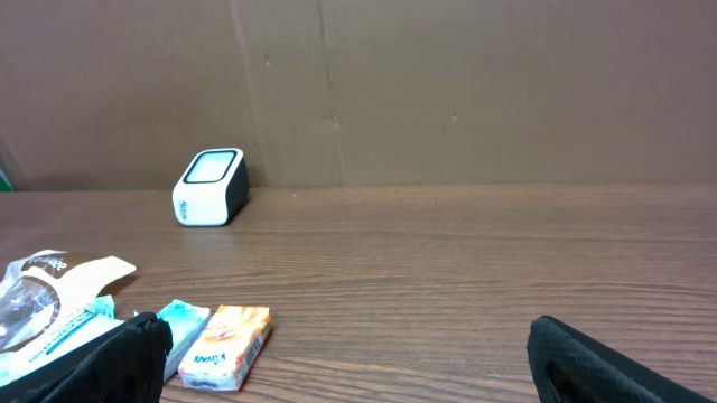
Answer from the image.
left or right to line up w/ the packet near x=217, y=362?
Left.
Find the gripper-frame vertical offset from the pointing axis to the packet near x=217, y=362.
Down: 16.7 cm.
